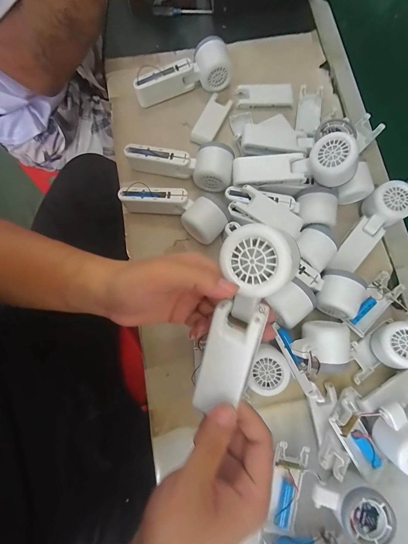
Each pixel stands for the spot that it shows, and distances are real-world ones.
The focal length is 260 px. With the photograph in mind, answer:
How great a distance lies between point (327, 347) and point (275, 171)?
0.248m

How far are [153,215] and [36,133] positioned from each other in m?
0.401

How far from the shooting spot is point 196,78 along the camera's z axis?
0.446m

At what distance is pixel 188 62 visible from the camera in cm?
42.5

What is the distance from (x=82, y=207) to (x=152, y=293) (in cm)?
52.0

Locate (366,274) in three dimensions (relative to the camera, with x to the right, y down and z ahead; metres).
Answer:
(0.251, 0.004, 0.399)

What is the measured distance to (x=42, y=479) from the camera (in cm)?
33.9

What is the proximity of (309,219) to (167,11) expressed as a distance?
49.4 centimetres

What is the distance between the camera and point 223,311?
20.5 centimetres

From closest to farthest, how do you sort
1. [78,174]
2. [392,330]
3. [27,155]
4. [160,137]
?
[392,330] < [160,137] < [78,174] < [27,155]

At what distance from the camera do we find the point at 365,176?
38.1cm

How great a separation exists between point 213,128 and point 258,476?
0.469 metres

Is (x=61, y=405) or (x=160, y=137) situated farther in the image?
(x=160, y=137)

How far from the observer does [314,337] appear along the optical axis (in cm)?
32.7

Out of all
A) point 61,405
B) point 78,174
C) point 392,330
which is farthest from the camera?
point 78,174

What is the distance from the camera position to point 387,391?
34.6cm

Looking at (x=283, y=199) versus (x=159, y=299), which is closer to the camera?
(x=159, y=299)

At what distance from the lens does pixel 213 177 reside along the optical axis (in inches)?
15.24

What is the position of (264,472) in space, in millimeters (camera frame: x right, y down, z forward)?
(45, 150, 193)

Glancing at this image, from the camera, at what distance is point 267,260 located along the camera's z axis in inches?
7.62

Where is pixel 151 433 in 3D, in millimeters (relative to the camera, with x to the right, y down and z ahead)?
(-71, 221, 355)

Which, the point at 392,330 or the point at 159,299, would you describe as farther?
the point at 392,330

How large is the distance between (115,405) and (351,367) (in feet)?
1.186
